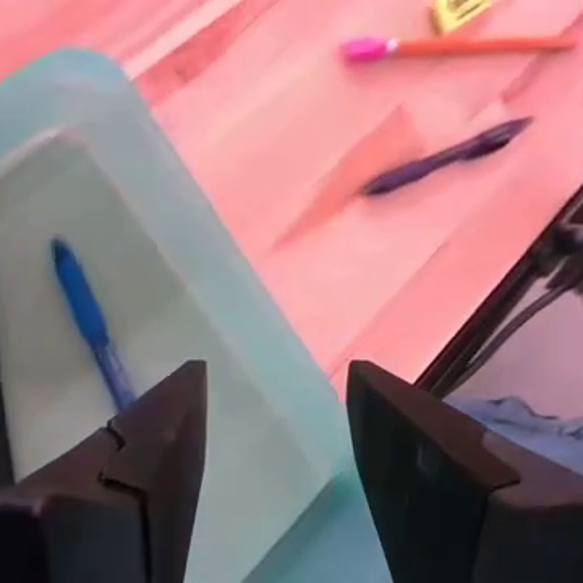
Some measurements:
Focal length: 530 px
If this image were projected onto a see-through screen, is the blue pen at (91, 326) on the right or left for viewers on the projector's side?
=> Left
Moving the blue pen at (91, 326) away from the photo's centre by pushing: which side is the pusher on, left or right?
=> Right
